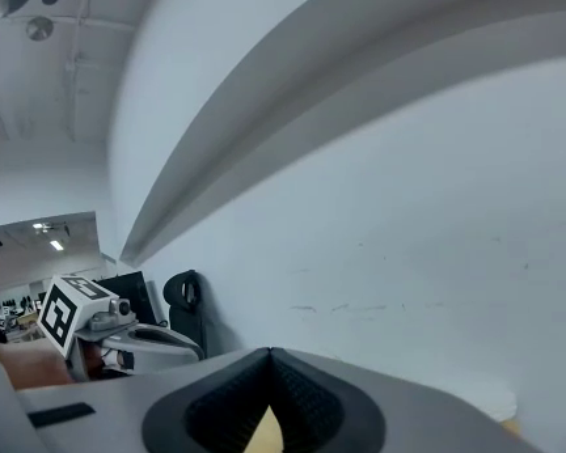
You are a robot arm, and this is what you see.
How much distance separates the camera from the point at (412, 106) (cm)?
It's about 30.5 cm away.
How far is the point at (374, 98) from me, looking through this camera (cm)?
Estimated at 34.7 cm.
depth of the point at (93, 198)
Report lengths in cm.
208.5 cm.
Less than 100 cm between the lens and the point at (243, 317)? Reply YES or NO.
YES.
